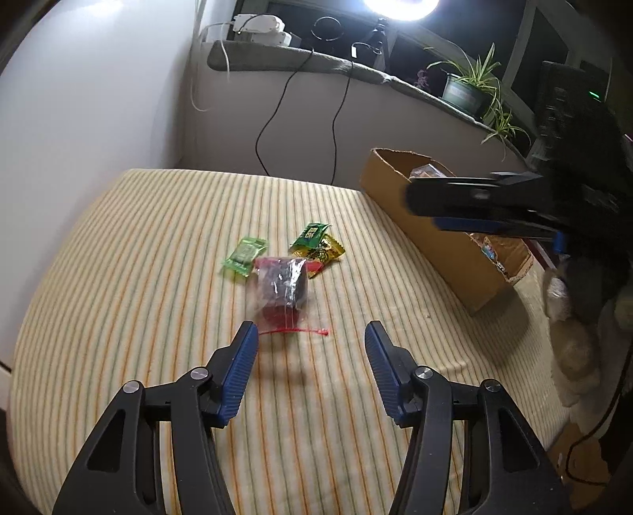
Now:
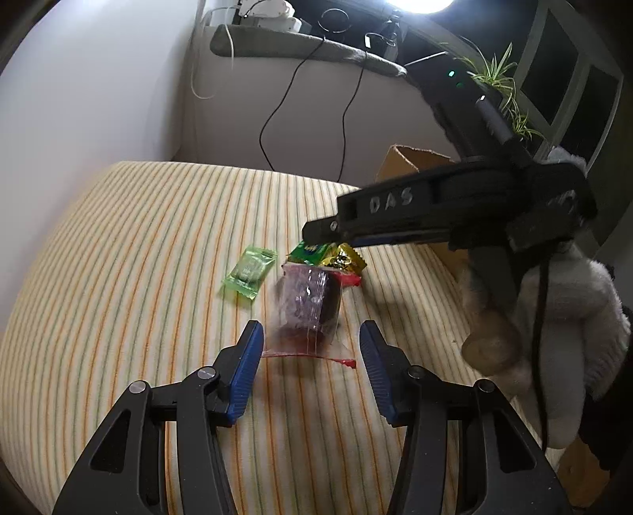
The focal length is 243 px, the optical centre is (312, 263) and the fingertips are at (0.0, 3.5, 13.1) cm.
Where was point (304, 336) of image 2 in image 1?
[282, 314]
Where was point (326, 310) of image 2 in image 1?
[299, 290]
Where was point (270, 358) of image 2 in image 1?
[260, 336]
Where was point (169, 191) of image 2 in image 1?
[176, 193]
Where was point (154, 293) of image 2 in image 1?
[166, 272]
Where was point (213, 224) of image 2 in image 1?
[215, 219]
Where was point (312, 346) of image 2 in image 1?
[289, 321]
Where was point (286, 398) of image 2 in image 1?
[274, 371]
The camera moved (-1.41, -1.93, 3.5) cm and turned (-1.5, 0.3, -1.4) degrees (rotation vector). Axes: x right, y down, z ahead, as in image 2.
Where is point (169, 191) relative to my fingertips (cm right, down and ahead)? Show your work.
Same point in image 1: (176, 193)
Lens distortion: too large to triangulate
Depth ≈ 19.8 cm
Right of the camera ≈ -13.8 cm
Down from the camera ≈ -6.9 cm
From the fingertips = (right, down, depth) − fingertips = (-13.8, -6.9, 19.8) − (0.0, 3.5, 13.1) = (-13.8, -10.4, 6.7) cm
Would closing now pinch that exact spot? no
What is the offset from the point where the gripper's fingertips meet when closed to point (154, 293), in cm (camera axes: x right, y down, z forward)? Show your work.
Same point in image 1: (166, 272)
Lens distortion: too large to triangulate
Depth ≈ 13.5 cm
Right of the camera ≈ -10.4 cm
Down from the camera ≈ 2.0 cm
From the fingertips = (right, down, depth) − fingertips = (-10.4, 2.0, 13.5) − (0.0, 3.5, 13.1) = (-10.4, -1.5, 0.4) cm
Would closing now pinch that exact spot? no
